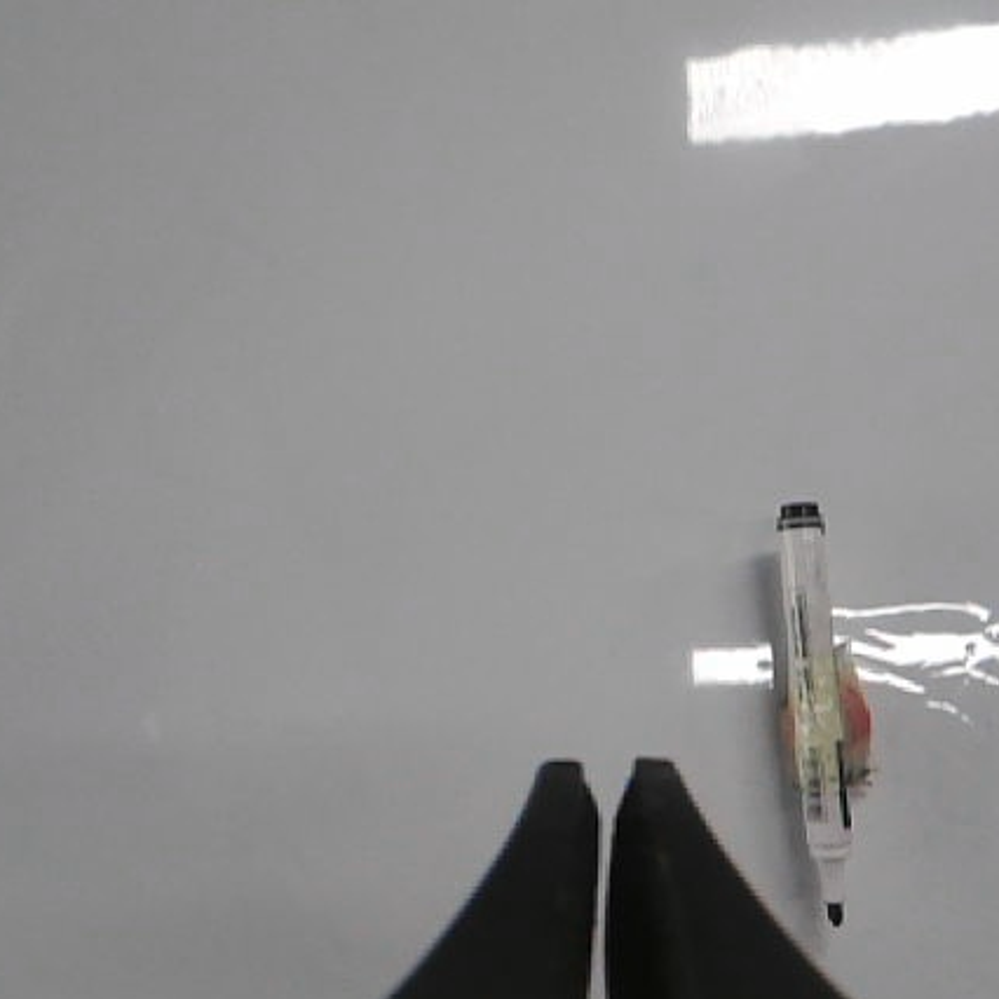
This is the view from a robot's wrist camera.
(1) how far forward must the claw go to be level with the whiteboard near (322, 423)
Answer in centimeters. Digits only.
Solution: 30.7
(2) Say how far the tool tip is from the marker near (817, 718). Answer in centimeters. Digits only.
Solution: 26.8
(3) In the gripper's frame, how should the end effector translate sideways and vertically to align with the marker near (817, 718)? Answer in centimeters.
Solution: right: 7.2, then down: 12.1
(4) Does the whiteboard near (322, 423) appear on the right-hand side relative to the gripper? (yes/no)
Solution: No.
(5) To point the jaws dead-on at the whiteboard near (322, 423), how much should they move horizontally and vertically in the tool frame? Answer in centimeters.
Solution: left: 9.8, then down: 4.3
